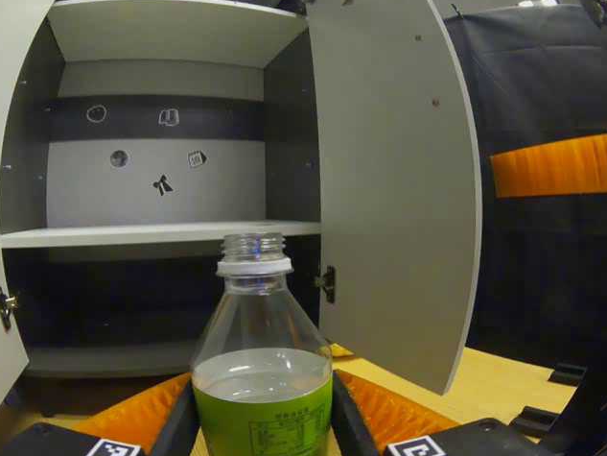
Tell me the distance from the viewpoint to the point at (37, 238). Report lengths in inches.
11 inches
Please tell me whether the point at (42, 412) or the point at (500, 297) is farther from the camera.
the point at (500, 297)
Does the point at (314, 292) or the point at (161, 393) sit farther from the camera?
the point at (314, 292)
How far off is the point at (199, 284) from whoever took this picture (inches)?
25 inches
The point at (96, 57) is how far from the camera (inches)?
19 inches
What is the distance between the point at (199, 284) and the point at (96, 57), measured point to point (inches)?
26 inches
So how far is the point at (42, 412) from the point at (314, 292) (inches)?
22 inches
